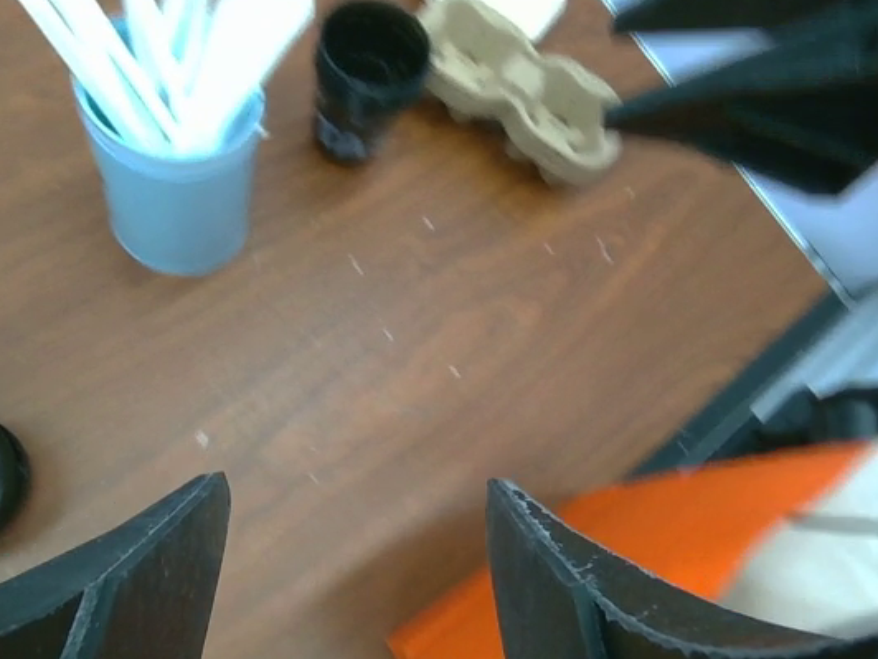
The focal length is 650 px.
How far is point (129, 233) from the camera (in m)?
0.48
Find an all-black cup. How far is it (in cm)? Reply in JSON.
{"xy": [373, 48], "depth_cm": 52.8}
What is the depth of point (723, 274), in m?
0.67
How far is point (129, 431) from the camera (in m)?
0.47
